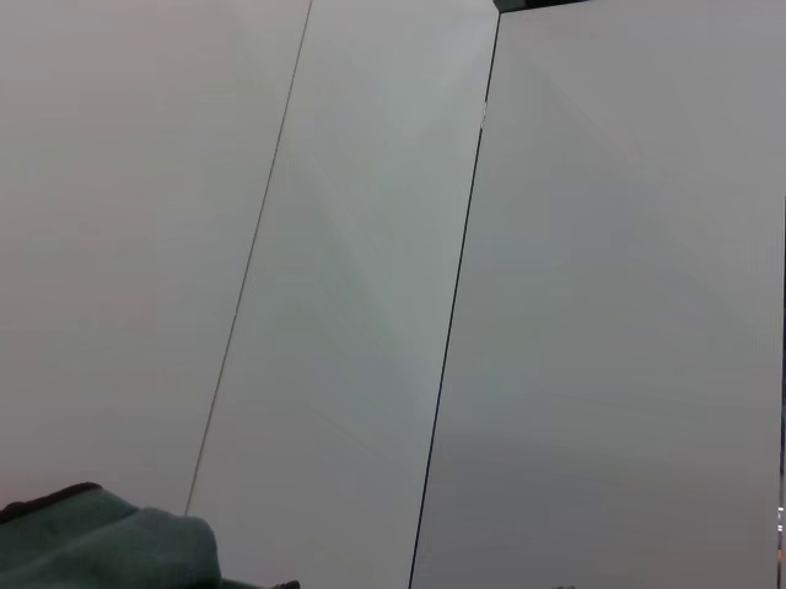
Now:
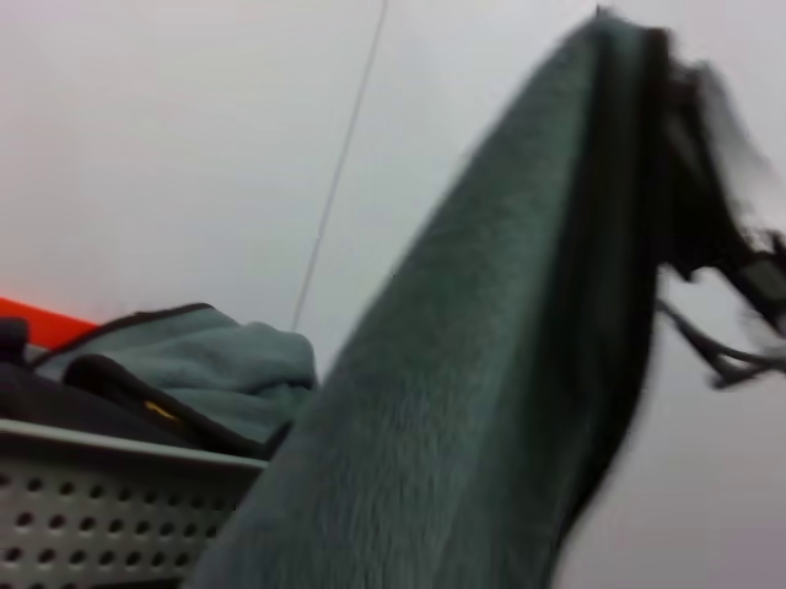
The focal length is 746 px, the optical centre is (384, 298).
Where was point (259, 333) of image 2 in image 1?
[151, 525]
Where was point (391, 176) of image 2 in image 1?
[290, 311]
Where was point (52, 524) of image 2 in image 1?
out of view
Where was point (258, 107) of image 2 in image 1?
[145, 258]
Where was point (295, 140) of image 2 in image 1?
[187, 287]
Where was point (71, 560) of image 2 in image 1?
out of view
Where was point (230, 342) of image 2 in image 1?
[117, 547]
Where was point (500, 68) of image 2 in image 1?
[392, 194]
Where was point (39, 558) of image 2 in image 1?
out of view
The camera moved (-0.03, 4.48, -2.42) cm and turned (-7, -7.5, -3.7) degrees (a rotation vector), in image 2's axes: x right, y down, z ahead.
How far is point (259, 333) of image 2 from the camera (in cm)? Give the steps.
Match in image 1: (151, 525)
Lens distortion: small
With the camera's turn undone = (151, 525) rotated by (7, 7.5, 3.7) degrees = (249, 412)
Shift in y = 412 − 333 = 79 px
Pixels from centre = 412 − 298 = 114 px
Depth = (focal length × move down − pixels from centre × move ahead) ÷ shift = (746 × 4.48 − 114 × (-2.42)) ÷ 79 = (3342.08 − (-275.88)) ÷ 79 = 3617.96 ÷ 79 = 45.8 cm
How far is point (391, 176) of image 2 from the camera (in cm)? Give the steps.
Match in image 1: (290, 311)
Lens distortion: small
With the camera's turn undone = (290, 311) rotated by (7, 7.5, 3.7) degrees = (390, 217)
Shift in y = 217 − 176 = 41 px
Pixels from centre = 217 − 298 = -81 px
Depth = (focal length × move down − pixels from centre × move ahead) ÷ shift = (746 × 4.48 − (-81) × (-2.42)) ÷ 41 = (3342.08 − 196.02) ÷ 41 = 3146.06 ÷ 41 = 76.7 cm
